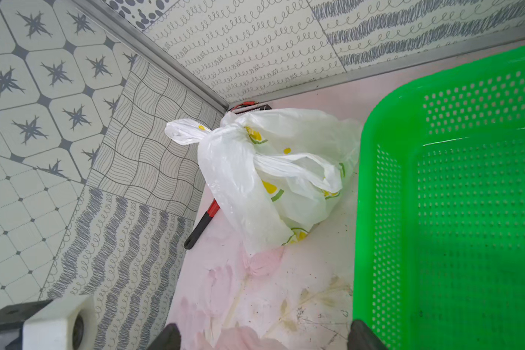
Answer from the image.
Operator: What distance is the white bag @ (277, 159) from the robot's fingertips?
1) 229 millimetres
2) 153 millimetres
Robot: 1
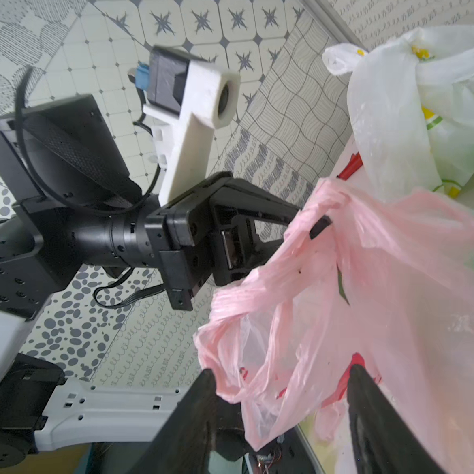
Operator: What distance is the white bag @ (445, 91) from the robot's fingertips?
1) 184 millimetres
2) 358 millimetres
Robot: 2
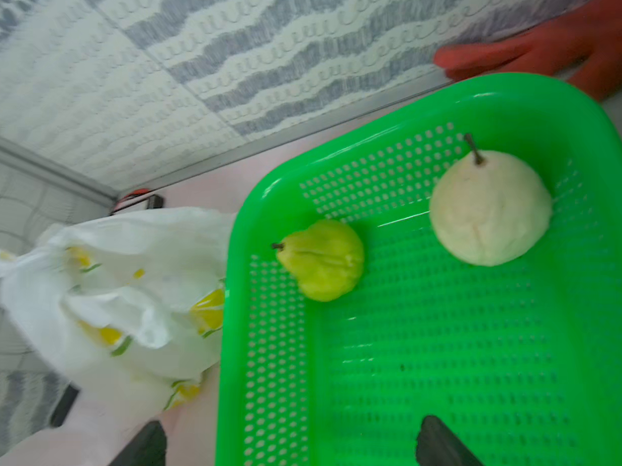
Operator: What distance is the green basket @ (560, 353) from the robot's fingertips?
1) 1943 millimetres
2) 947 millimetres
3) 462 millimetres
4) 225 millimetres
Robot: 4
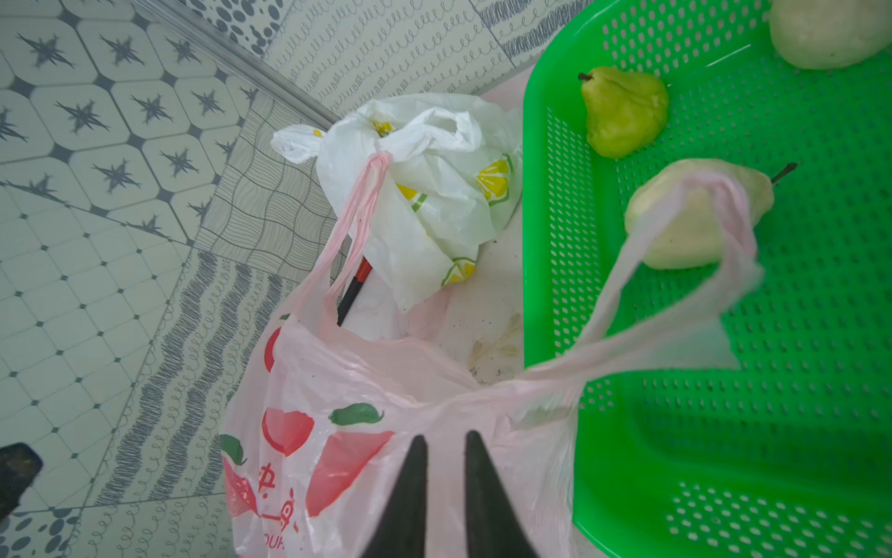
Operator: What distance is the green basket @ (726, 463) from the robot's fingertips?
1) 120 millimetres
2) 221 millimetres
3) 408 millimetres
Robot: 2
